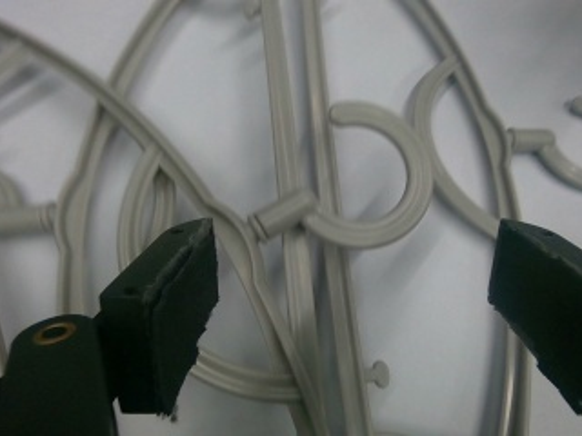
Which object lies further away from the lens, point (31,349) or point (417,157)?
point (417,157)
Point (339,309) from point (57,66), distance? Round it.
21 centimeters
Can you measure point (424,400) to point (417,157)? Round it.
11 centimeters
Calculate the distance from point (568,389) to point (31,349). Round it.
9 centimeters
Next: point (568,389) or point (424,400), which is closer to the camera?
point (568,389)
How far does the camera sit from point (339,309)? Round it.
17 centimeters
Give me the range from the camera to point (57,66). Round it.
23 centimeters
